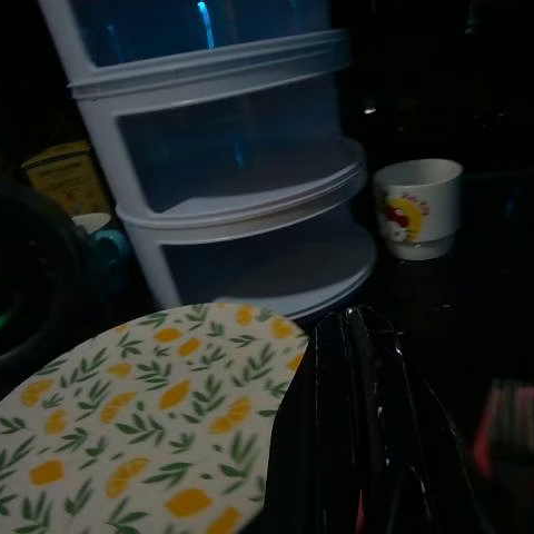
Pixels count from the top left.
Q1. Could you figure out which of the white cup near [418, 189] and the lemon-print plate is farther away?
1. the white cup
2. the lemon-print plate
A1. 1.

Q2. What width must the gripper clear to close on the white cup near [418, 189]?
1. 7.8cm
2. 12.8cm
3. 21.1cm
A2. 1.

Q3. The white cup near [418, 189] and the lemon-print plate near [139, 433]: distance?
1. 88.1cm
2. 30.2cm
3. 43.1cm
4. 61.7cm
A3. 2.

